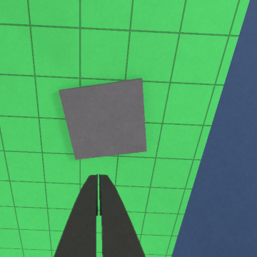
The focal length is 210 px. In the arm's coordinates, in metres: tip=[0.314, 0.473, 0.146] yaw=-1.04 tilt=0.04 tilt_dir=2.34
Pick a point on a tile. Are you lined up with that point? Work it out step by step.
Tile: at (106, 118)
Spot straight below the gripper: (100, 124)
Gap right in the image ~ 0.007 m
Gap up in the image ~ 0.008 m
Image right, in the arm's axes = (cos(yaw), sin(yaw)) = (cos(-1.04), sin(-1.04)) = (0.506, -0.862)
Image up, in the arm's axes = (-sin(yaw), cos(yaw)) = (0.862, 0.506)
Move = gap right * image right + gap up * image up = 0.007 * (0.506, -0.862) + 0.008 * (0.862, 0.506) = (0.010, -0.002) m
Target = tip + move = (0.314, 0.473) + (0.010, -0.002) = (0.324, 0.471) m
Distance to move = sqrt(0.010**2 + (-0.002)**2) = 0.010 m
Lined up (within 0.02 m)? 0.010 < 0.02, so yes
